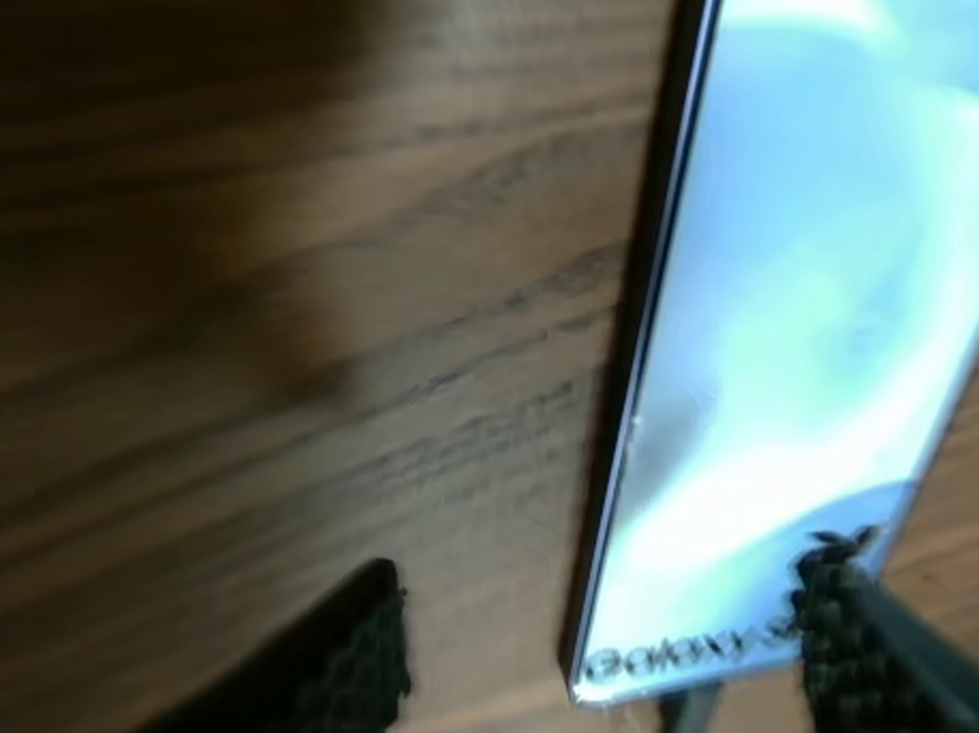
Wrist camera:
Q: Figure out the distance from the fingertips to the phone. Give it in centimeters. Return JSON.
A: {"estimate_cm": 8.7}
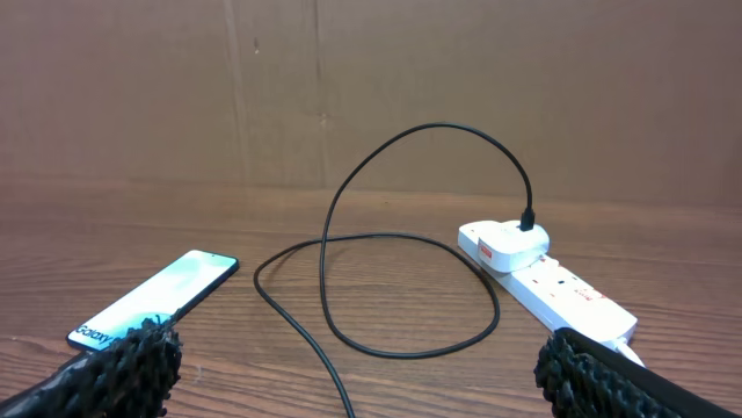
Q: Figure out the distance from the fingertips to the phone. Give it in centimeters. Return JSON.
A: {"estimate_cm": 36.0}
